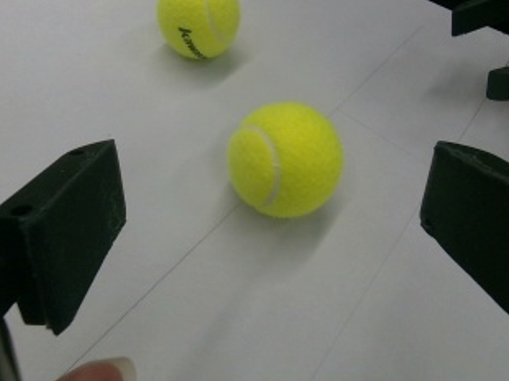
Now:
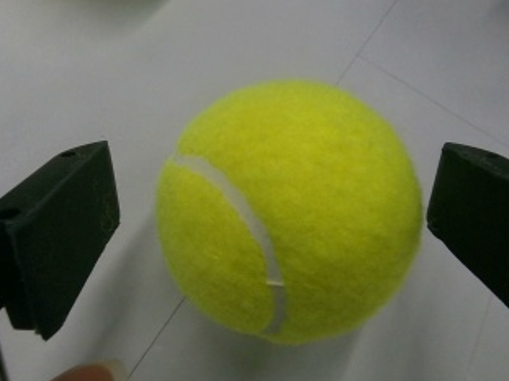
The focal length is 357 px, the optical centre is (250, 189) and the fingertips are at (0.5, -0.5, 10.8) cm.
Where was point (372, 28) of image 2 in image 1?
[349, 94]
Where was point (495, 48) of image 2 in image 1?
[426, 111]
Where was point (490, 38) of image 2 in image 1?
[424, 105]
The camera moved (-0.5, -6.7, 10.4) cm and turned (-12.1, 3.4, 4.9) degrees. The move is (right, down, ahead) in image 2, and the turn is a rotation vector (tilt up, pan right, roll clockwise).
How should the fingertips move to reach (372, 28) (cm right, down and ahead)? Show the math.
Same point in image 1: (349, 94)
Lens distortion: small
Corrected for the turn = (349, 94) rotated by (12.1, -3.4, -4.9) degrees = (322, 1)
Parallax in x = 322 - 372 = -50 px
Pixels from centre = 322 - 250 = 72 px
Depth = (focal length * move right - pixels from centre * move ahead) / parallax = (357 * (-0.5) - 72 * 10.4) / (-50) = (-178.5 - 748.8) / (-50) = -927.3 / (-50) = 18.5 cm
Right of the camera ~ 6.4 cm
Down from the camera ~ -8.5 cm
From the fingertips = (right, down, depth) - fingertips = (6.4, -8.5, 18.5) - (0.5, -0.5, 10.8) = (5.9, -8.0, 7.7) cm
Between the fingers? no
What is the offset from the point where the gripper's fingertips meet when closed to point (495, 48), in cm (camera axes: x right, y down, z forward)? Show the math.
Same point in image 1: (426, 111)
Lens distortion: small
Corrected for the turn = (426, 111) rotated by (12.1, -3.4, -4.9) degrees = (402, 15)
Parallax in x = 402 - 495 = -93 px
Pixels from centre = 402 - 250 = 152 px
Depth = (focal length * move right - pixels from centre * move ahead) / parallax = (357 * (-0.5) - 152 * 10.4) / (-93) = (-178.5 - 1580.8) / (-93) = -1759.3 / (-93) = 18.9 cm
Right of the camera ~ 13.1 cm
Down from the camera ~ -7.6 cm
From the fingertips = (right, down, depth) - fingertips = (13.1, -7.6, 18.9) - (0.5, -0.5, 10.8) = (12.6, -7.1, 8.1) cm
Between the fingers? no
